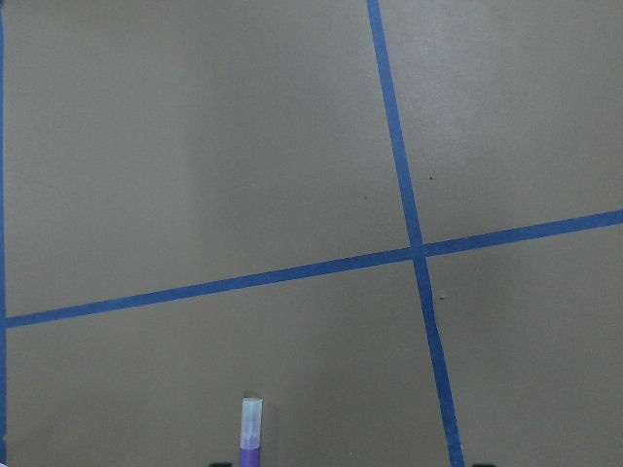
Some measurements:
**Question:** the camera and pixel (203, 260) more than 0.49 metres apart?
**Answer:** No

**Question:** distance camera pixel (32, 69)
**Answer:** 0.470 metres

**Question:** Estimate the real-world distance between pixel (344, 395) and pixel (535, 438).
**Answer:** 0.139 metres

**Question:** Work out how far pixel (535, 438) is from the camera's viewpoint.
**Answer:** 0.318 metres

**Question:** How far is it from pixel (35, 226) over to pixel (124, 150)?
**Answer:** 0.116 metres

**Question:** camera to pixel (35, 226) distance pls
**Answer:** 0.438 metres

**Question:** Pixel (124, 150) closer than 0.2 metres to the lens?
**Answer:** No

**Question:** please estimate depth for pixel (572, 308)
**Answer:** 0.327 metres

